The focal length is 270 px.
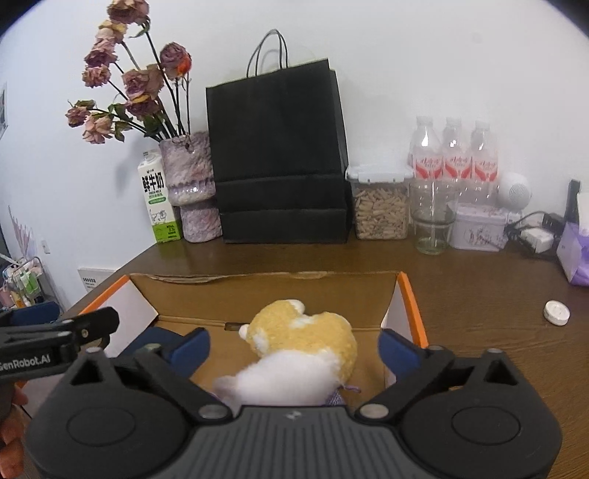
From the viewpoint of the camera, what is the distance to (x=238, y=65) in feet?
1.594

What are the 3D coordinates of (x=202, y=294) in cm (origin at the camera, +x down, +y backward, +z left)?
(3.3, -30.6, 10.8)

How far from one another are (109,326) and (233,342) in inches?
6.17

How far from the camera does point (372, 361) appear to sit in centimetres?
24.4

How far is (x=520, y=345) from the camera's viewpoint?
21.3cm

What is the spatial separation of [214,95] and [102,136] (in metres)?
0.260

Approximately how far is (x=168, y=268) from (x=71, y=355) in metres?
0.410

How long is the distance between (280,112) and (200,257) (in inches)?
12.50

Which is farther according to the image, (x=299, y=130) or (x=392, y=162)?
(x=392, y=162)

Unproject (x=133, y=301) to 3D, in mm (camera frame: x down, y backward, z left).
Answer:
(46, -311, 211)

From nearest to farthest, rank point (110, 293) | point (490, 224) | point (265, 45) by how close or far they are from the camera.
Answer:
point (110, 293) → point (490, 224) → point (265, 45)

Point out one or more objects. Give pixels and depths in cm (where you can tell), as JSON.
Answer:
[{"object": "small white disc", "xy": [556, 313]}, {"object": "tin", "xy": [478, 228], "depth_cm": 39.8}]

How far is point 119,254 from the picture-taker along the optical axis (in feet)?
2.924

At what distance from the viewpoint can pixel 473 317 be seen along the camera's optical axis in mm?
270

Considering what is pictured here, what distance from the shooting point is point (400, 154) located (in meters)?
0.501

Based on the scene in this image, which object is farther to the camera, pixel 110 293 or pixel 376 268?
pixel 376 268

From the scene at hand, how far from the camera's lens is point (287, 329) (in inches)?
8.48

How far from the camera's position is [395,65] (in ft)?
1.348
